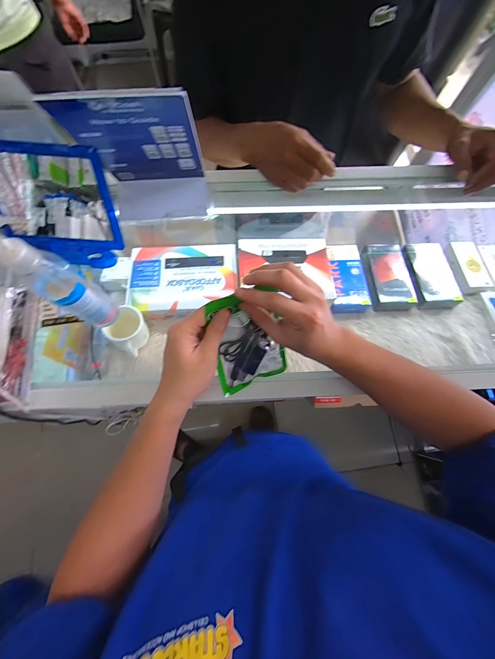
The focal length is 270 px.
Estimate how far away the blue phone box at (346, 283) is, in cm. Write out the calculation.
Edge pixels: (345, 244), (352, 313)
Physical span ≈ 17.6 cm
Apparent span = √((352 − 345)² + (313 − 244)²) = 69 px
Depth = focal length × physical span / apparent span = 270 × 17.6 / 69 = 68.9 cm
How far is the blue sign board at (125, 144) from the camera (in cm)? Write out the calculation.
Edge pixels: (36, 100), (189, 101)
Physical span ≈ 21.9 cm
Apparent span = √((189 − 36)² + (101 − 100)²) = 153 px
Depth = focal length × physical span / apparent span = 270 × 21.9 / 153 = 38.6 cm
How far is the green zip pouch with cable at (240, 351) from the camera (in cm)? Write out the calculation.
Edge pixels: (218, 298), (249, 385)
Physical span ≈ 11.9 cm
Apparent span = √((249 − 218)² + (385 − 298)²) = 92 px
Depth = focal length × physical span / apparent span = 270 × 11.9 / 92 = 34.9 cm
